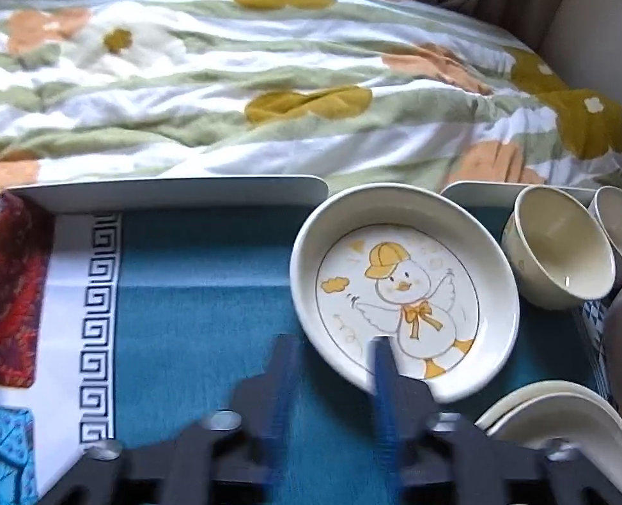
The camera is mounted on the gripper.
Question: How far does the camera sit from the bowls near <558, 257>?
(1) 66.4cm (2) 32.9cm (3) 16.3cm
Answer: (2)

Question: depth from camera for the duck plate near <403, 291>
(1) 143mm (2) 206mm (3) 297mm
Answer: (3)

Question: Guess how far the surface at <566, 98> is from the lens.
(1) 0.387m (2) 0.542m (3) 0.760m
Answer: (3)

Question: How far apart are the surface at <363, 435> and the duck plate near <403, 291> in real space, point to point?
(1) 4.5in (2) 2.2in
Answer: (1)

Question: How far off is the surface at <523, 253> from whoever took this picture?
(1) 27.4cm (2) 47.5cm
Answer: (1)

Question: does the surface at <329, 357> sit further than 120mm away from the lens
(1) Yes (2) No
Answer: (1)

